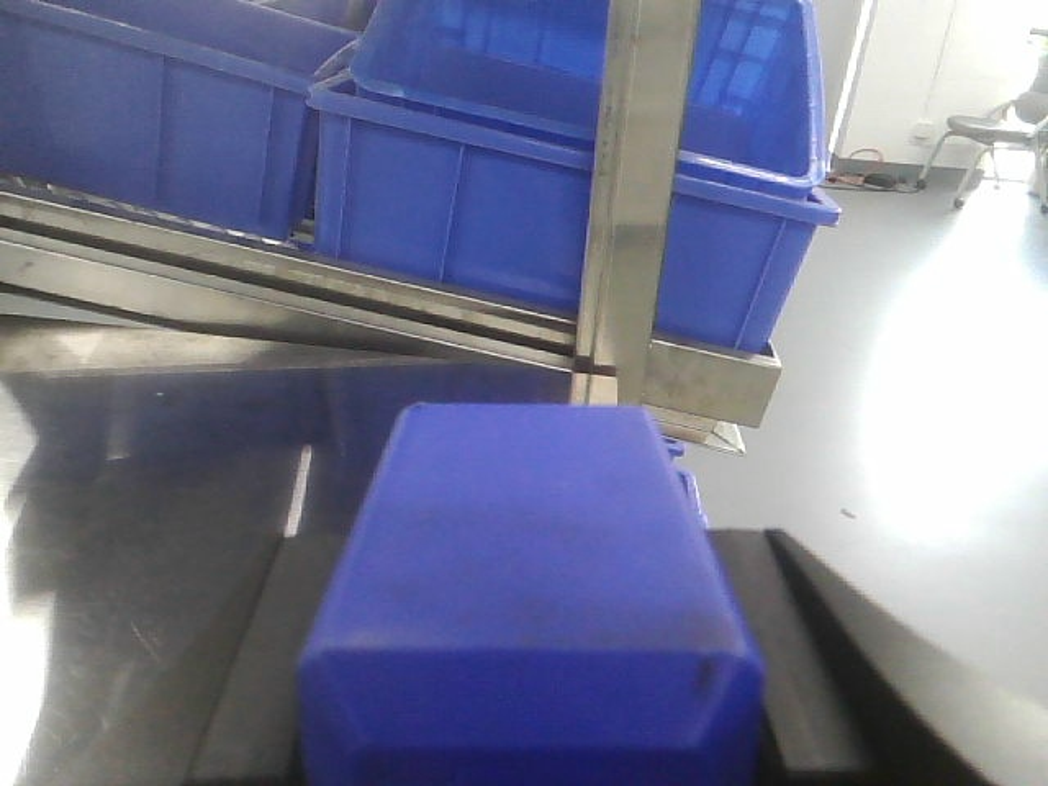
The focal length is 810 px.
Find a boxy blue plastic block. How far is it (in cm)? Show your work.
Pixel: (529, 623)
Edges: (326, 596), (731, 596)
Size in the image = 731 - 326 = 405 px
True size ≈ 3.8 cm
Distance = focal length * true size / size in the image = 810 * 3.8 / 405 = 7.6 cm
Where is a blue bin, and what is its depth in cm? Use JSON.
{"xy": [161, 105], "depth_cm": 75.8}
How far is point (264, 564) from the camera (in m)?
0.100
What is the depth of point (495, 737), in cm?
7.0
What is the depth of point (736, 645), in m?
0.070
